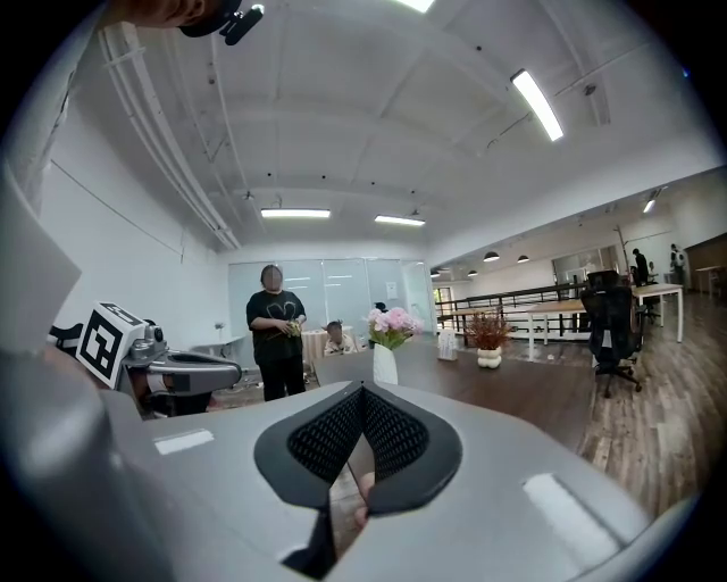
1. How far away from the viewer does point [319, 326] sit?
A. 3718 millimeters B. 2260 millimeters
A.
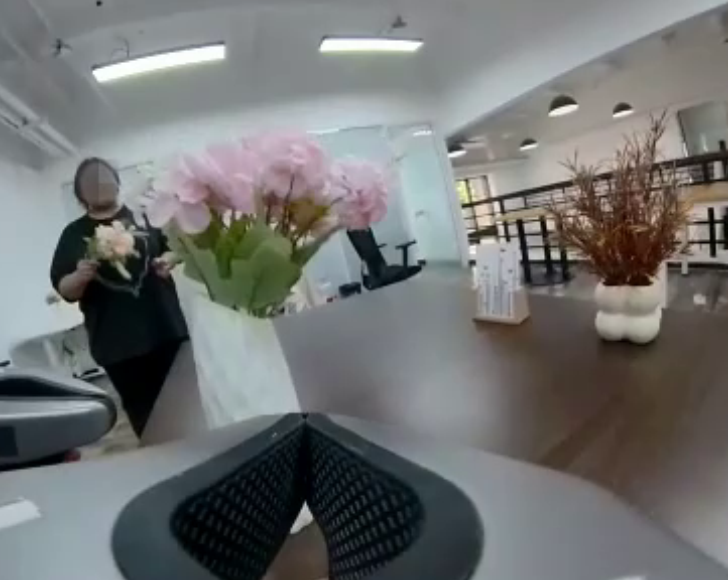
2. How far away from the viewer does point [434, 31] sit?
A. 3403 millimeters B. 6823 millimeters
A.
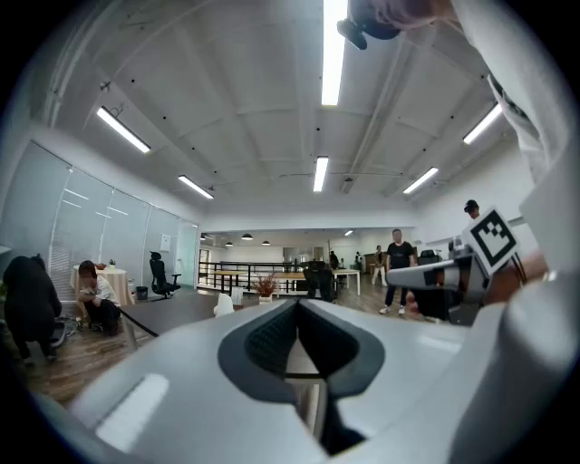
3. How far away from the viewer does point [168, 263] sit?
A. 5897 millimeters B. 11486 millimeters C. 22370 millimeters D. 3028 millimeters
D.
